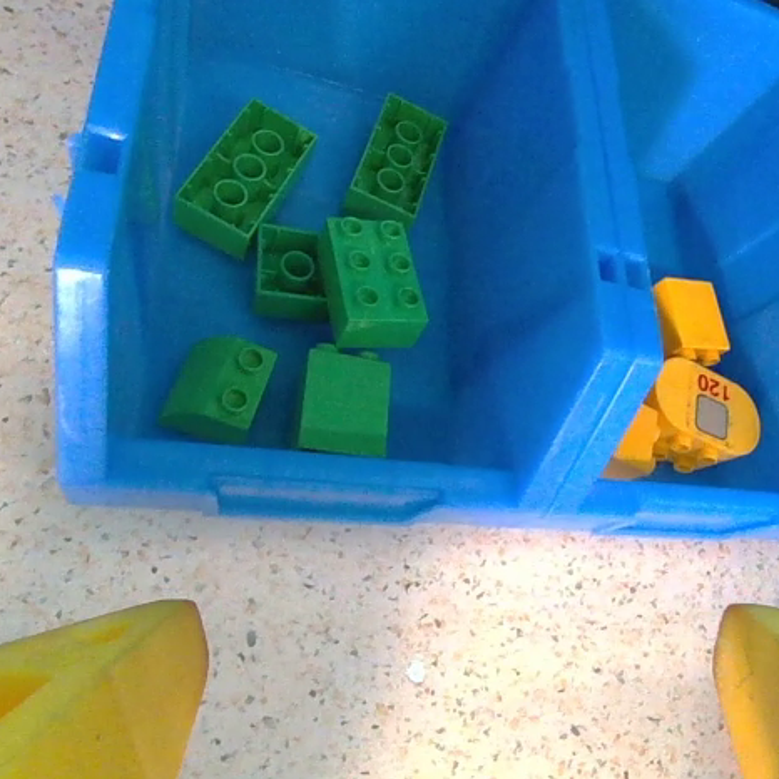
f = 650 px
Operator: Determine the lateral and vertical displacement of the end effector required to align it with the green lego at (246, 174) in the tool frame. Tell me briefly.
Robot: Go 91 millimeters left and 33 millimeters up.
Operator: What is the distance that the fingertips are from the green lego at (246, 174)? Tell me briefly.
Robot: The fingertips are 240 millimeters from the green lego at (246, 174).
